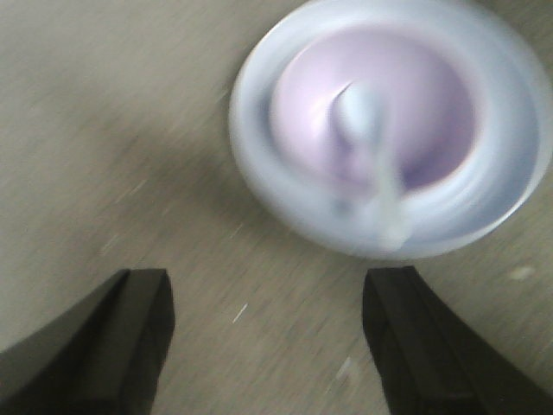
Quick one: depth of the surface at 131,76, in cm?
From the viewpoint of this photo, the surface at 131,76 is 39.3 centimeters away.
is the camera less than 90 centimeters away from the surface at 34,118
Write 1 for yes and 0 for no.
1
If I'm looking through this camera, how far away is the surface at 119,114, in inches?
From the lens, the surface at 119,114 is about 15.1 inches away.
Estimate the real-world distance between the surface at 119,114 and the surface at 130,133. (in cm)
The straight-line distance between the surface at 119,114 and the surface at 130,133 is 2.2 centimeters.
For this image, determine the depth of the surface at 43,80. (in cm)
Measured from the camera, the surface at 43,80 is 40.7 centimeters away.
